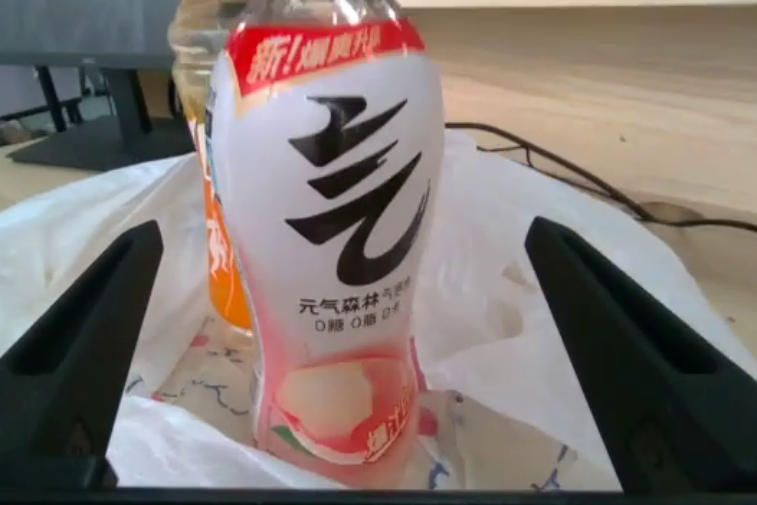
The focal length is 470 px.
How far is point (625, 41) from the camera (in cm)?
37.7
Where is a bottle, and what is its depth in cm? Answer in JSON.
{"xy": [325, 99], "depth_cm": 9.9}
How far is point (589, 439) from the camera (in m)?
0.157
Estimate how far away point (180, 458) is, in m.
0.162
